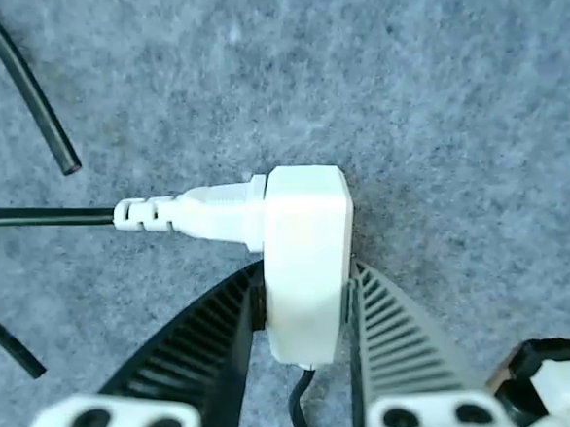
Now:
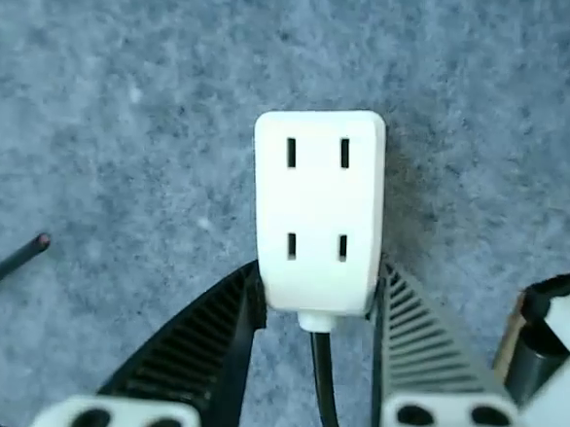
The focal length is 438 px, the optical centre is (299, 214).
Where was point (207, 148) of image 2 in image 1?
[279, 109]
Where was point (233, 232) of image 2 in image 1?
hidden
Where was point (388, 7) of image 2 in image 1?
[491, 34]
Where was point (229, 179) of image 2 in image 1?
[287, 146]
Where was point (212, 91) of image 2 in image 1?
[305, 57]
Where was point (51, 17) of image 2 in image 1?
out of view
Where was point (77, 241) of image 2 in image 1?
[122, 157]
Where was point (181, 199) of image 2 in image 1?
[235, 150]
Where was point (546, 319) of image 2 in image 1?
[532, 378]
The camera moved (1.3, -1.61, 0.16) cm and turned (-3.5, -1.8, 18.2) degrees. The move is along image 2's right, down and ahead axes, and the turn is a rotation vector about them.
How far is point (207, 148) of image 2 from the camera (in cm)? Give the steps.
Same point in image 1: (279, 109)
Lens distortion: small
With the camera's turn undone = (279, 109) rotated by (3.5, 1.8, -18.2) degrees = (256, 91)
Disparity in y = 91 - 148 = -57 px
Pixels from centre = 91 - 214 = -123 px
Depth = (focal length * move down - pixels from centre * move ahead) / disparity = (438 * (-1.61) - (-123) * 0.16) / (-57) = (-705.18 - (-19.68)) / (-57) = -685.5 / (-57) = 12.0 cm
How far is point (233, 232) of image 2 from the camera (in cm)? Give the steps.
Same point in image 1: hidden, so can't triangulate
Depth by eye ~ 12.9 cm
